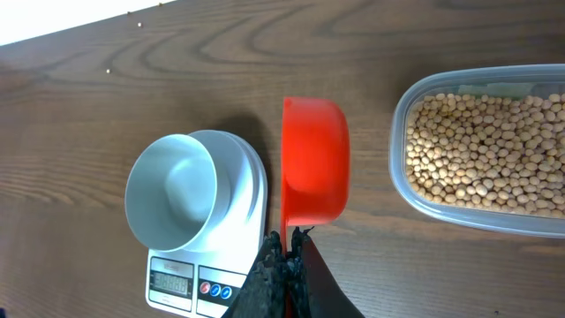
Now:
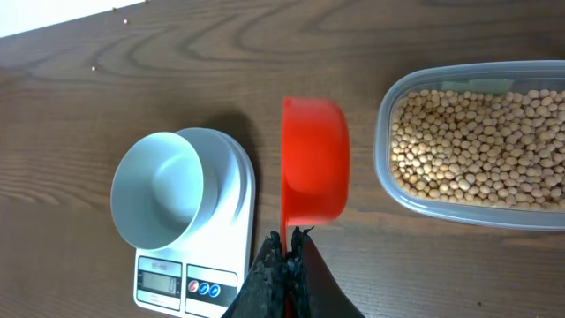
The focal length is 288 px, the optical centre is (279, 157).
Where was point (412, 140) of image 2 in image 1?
[428, 144]
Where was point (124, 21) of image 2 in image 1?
[138, 24]
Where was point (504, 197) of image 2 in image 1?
[523, 203]
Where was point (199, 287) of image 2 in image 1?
[211, 289]
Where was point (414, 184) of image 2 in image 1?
[429, 188]
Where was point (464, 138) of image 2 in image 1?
[482, 142]
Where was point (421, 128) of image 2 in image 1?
[437, 132]
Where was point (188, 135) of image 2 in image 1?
[201, 137]
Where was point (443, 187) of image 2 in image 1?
[460, 192]
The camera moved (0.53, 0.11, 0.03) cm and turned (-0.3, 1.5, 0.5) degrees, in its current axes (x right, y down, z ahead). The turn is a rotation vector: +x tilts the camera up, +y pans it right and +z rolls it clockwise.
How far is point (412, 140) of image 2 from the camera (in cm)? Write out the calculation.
In image 1: (428, 144)
Lens distortion: small
Corrected for the turn = (428, 144) rotated by (0.3, -1.5, -0.5) degrees = (418, 141)
Shift in x = 418 - 412 = 6 px, too small to triangulate
Depth ≈ 23.9 cm
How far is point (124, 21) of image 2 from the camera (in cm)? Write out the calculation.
In image 1: (138, 24)
Lens distortion: small
Corrected for the turn = (138, 24) rotated by (0.3, -1.5, -0.5) degrees = (127, 22)
Shift in x = 127 - 124 = 3 px, too small to triangulate
Depth ≈ 49.1 cm
